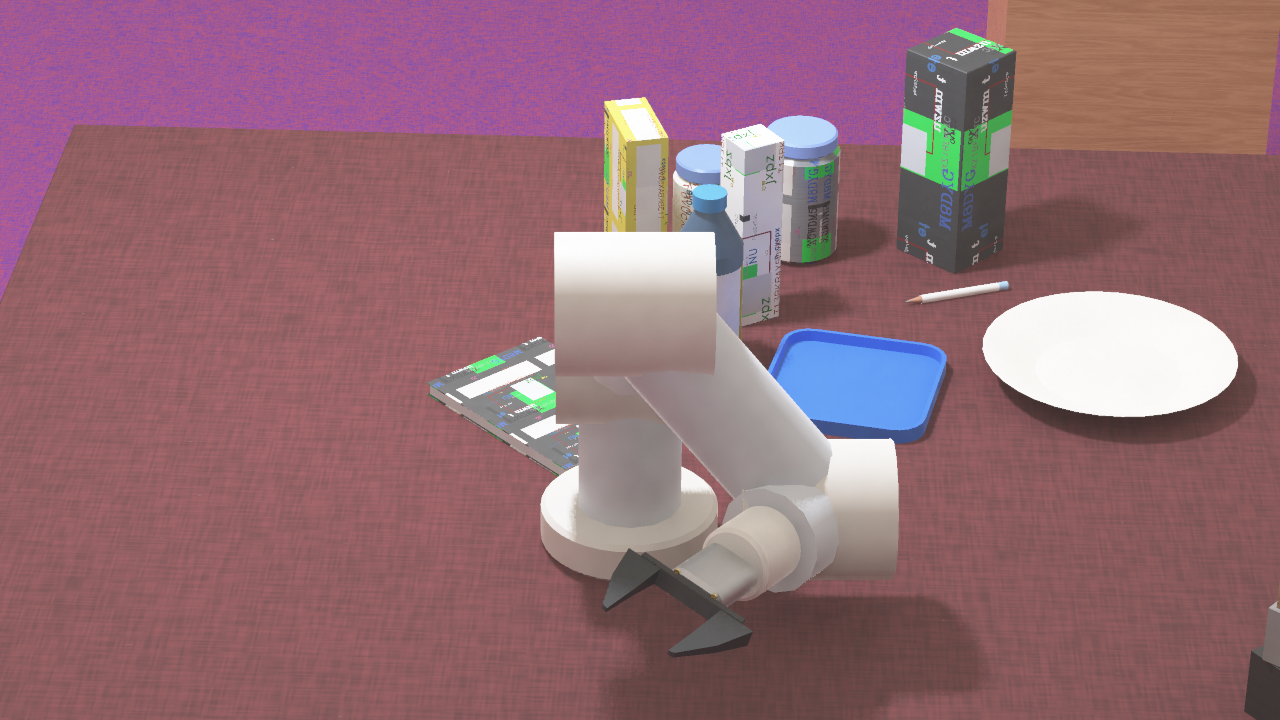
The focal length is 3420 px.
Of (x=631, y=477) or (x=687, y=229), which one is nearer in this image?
(x=631, y=477)

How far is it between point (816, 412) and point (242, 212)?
65.0cm

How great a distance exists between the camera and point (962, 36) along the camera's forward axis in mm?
3145

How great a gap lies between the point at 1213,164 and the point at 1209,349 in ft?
1.337

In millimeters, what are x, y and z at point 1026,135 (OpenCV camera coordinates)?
(503, -292, 4457)

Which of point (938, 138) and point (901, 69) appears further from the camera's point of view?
point (901, 69)

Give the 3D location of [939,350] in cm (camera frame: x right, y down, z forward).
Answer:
(26.5, -0.8, 302.6)

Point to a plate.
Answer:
(1110,354)

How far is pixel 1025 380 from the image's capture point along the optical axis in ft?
9.806

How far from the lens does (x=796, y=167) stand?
10.287 ft

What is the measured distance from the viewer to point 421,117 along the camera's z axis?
5.017 metres

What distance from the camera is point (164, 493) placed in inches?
111.51

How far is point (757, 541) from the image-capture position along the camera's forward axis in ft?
8.313

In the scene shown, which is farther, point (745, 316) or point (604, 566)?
point (745, 316)

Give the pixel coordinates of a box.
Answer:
[955, 149]

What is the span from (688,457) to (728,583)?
0.392 metres

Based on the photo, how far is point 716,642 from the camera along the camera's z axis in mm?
2456

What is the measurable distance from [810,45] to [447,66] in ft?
1.834

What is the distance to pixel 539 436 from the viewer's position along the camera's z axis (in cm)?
289.4
